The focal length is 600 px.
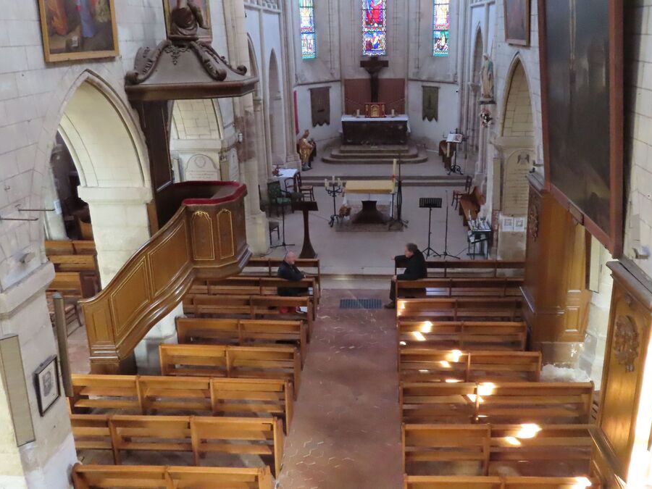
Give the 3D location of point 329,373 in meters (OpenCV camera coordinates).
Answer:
(0.05, 1.78, 8.28)

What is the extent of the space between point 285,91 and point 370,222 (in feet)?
20.5

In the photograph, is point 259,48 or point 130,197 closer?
point 130,197

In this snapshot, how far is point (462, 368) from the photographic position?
7.52 m

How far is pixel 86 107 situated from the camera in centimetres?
703

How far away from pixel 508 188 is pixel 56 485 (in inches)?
347

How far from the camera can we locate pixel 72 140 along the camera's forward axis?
24.4 feet

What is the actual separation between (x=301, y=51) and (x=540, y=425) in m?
19.0

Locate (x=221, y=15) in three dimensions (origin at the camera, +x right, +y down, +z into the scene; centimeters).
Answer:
(-193, -423, 1120)

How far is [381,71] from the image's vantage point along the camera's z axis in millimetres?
23348

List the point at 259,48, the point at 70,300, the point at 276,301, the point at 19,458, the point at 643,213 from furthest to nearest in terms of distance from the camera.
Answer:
1. the point at 259,48
2. the point at 70,300
3. the point at 276,301
4. the point at 19,458
5. the point at 643,213

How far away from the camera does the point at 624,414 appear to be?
472 centimetres

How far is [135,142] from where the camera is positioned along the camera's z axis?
24.7ft

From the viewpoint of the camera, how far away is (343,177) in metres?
19.0

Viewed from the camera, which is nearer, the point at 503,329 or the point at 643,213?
the point at 643,213

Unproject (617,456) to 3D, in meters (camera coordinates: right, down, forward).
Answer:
(2.42, 1.76, 4.89)

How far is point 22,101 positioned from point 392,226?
10185mm

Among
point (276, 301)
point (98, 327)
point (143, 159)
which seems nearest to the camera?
point (98, 327)

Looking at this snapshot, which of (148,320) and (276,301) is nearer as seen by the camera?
(148,320)

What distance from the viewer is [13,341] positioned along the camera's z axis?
506 cm

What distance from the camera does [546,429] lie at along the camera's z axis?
5.96 metres

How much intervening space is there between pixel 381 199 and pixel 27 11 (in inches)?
471

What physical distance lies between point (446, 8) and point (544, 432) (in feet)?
62.8
